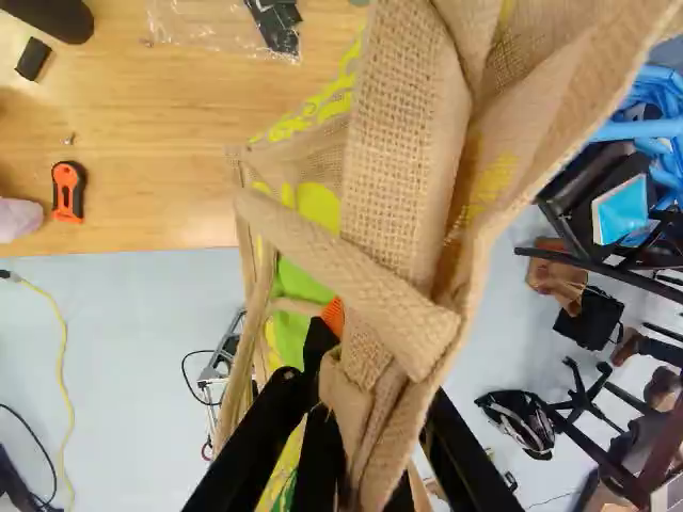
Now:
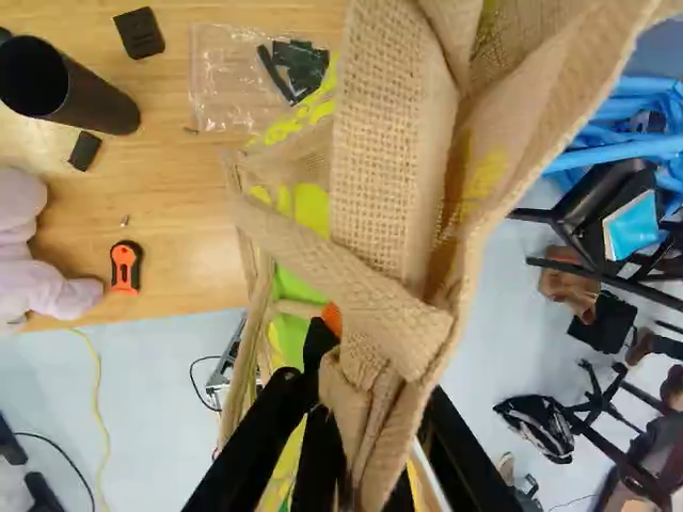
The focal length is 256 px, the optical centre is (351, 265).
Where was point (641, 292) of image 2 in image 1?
[629, 279]
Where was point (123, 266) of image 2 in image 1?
[65, 188]
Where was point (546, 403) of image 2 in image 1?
[529, 399]
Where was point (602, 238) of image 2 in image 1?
[590, 221]
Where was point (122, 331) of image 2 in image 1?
[90, 297]
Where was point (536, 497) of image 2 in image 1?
[515, 495]
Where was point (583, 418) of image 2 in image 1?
[565, 416]
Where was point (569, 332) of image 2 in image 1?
[555, 327]
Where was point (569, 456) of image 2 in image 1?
[549, 452]
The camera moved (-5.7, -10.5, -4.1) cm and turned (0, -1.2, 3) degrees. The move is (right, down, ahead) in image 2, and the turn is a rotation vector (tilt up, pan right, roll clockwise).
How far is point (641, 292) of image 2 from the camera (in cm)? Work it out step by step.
Match in image 1: (629, 279)
Lens distortion: too large to triangulate
Depth by eye ≈ 93.1 cm
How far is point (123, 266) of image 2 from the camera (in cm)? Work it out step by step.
Match in image 1: (65, 188)
Lens distortion: too large to triangulate
Depth by eye ≈ 46.4 cm
